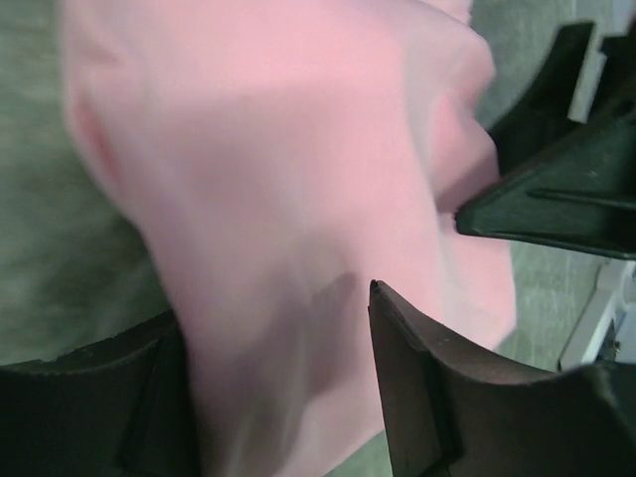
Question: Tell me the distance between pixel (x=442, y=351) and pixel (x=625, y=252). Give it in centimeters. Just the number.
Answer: 14.4

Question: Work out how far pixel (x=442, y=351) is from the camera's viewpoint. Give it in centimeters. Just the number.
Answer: 8.1

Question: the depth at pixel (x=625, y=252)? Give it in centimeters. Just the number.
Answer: 17.1

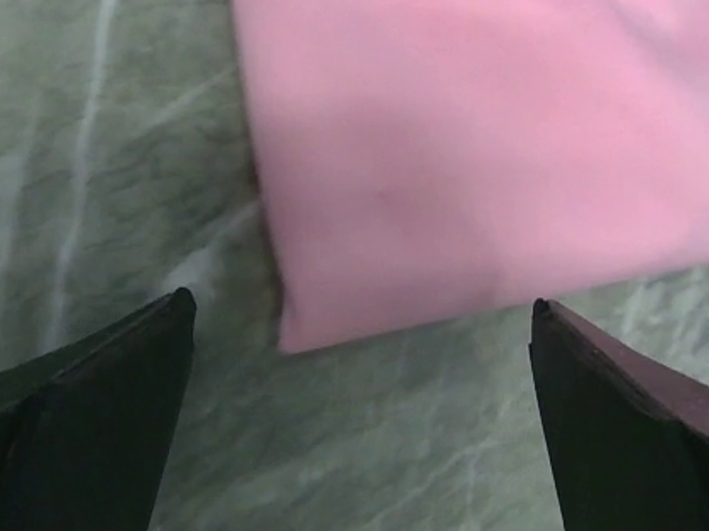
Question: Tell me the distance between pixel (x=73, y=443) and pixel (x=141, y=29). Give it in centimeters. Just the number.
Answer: 8.9

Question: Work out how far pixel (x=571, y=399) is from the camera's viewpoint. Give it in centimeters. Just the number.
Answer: 11.7

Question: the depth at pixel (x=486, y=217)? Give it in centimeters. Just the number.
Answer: 18.5

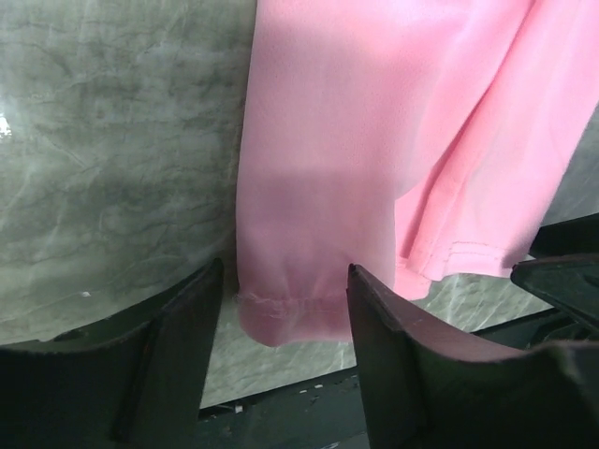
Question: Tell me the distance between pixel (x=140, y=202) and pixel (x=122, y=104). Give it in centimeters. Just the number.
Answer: 3.3

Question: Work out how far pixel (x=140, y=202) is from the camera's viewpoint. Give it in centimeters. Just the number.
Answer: 12.5

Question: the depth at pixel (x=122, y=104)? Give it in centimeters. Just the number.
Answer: 10.9

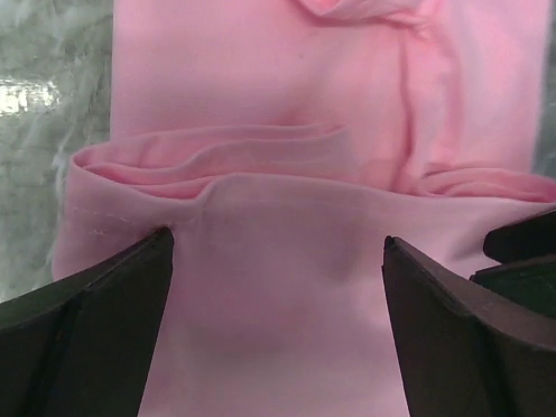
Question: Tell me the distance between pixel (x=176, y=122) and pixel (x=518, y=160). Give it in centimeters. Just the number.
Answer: 17.6

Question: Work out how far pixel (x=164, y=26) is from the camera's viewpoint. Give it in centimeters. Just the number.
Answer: 15.4

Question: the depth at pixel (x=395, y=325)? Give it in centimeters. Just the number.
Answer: 13.4

